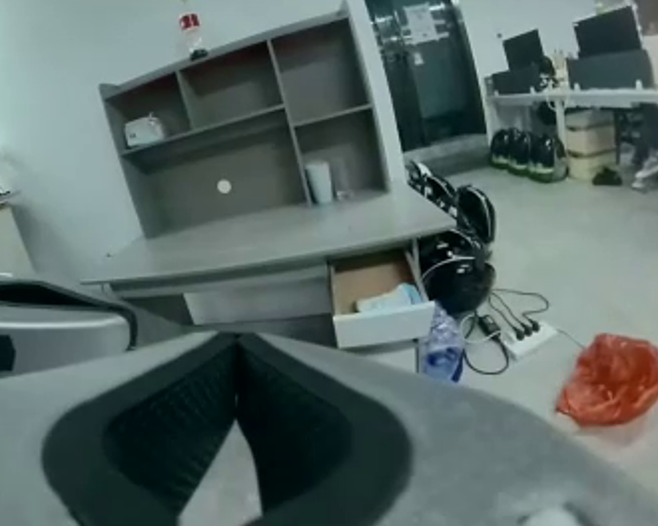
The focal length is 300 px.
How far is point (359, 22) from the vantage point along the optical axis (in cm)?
81.2

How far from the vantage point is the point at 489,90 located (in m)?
3.237

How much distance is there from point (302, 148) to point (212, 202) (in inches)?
15.68

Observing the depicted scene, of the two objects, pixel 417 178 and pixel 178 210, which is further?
pixel 417 178

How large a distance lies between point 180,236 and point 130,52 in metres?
0.737

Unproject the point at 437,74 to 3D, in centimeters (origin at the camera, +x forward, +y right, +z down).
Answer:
(321.1, 143.1, -214.0)

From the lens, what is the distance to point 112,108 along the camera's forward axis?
0.771 metres

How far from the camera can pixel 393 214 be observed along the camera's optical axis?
0.790m

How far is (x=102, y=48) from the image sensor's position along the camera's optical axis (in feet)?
2.374

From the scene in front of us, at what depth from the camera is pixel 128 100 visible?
80.7cm

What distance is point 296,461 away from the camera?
87mm

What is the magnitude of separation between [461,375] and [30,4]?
240.2cm

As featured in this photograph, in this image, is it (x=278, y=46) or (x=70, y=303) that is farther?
(x=278, y=46)

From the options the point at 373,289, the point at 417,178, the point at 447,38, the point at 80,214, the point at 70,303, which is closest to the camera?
the point at 70,303

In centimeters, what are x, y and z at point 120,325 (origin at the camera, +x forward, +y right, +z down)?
(13.1, -10.1, 3.7)

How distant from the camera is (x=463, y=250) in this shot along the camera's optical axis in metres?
1.262

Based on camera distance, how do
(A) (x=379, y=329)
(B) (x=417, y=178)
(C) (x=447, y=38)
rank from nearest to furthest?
1. (A) (x=379, y=329)
2. (B) (x=417, y=178)
3. (C) (x=447, y=38)

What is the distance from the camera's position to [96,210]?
101.4 cm

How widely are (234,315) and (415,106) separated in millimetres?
3300

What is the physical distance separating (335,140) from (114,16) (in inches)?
39.03

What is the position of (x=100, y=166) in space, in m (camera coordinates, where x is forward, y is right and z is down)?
(0.933, -0.912, -0.358)

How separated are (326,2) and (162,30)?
60.0cm

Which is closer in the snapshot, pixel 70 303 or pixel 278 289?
pixel 70 303
